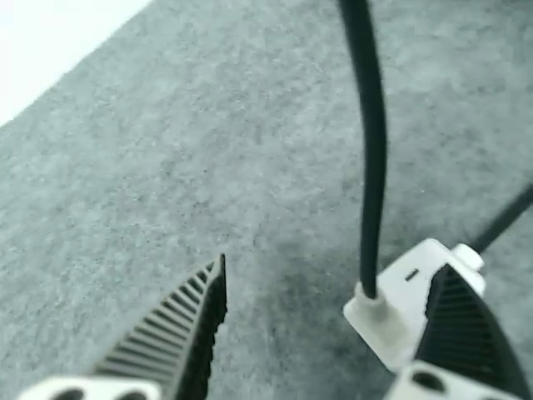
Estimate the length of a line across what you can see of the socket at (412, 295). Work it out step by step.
Actual size ≈ 5.7 cm
Endpoints: (364, 340), (466, 246)
Apparent size = sqrt((466 - 364)^2 + (340 - 246)^2) = 139 px
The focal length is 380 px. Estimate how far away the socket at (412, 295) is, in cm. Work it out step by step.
Distance from the camera = focal length * actual size / apparent size = 380 * 5.7 / 139 = 15.6 cm
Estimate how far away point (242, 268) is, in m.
0.182
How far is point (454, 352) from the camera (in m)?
0.084
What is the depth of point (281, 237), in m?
0.181
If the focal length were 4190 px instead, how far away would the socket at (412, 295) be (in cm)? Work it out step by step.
Distance from the camera = focal length * actual size / apparent size = 4190 * 5.7 / 139 = 171.8 cm
